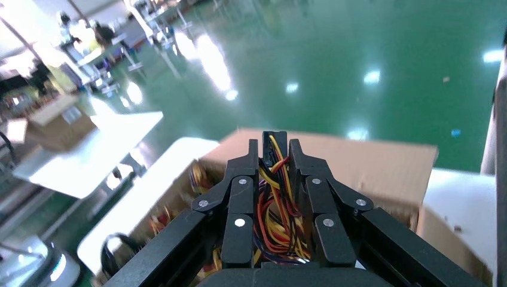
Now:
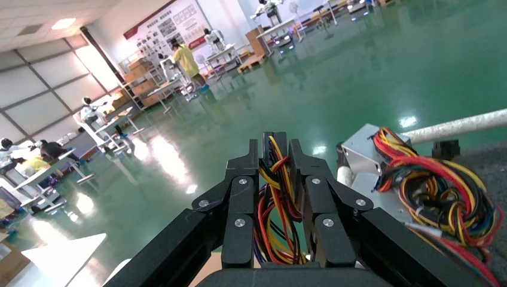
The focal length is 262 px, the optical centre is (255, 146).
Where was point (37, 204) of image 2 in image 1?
[95, 85]
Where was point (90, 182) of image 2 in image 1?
[140, 71]
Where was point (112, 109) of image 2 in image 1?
[162, 1]
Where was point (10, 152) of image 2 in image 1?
[69, 27]
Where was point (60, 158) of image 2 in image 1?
[113, 42]
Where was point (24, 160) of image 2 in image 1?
[80, 40]
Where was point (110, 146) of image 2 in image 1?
[158, 38]
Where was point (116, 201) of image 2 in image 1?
[164, 93]
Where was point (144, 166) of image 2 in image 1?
[189, 64]
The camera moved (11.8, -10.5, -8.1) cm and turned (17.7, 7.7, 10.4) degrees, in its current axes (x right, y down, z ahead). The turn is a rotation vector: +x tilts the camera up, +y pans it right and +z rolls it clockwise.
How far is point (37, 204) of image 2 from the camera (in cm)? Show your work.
In image 1: (95, 85)
Lens distortion: small
With the camera's turn undone = (95, 85) rotated by (-17.7, -7.7, -10.4) degrees = (42, 201)
Shift in x = 42 − 37 = 5 px, too small to triangulate
Depth by eye ≈ 478.7 cm
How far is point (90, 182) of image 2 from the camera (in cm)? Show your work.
In image 1: (140, 71)
Lens distortion: small
With the camera's turn undone = (140, 71) rotated by (-17.7, -7.7, -10.4) degrees = (94, 177)
Shift in y = 177 − 182 = -5 px, too small to triangulate
Depth by eye ≈ 485.9 cm
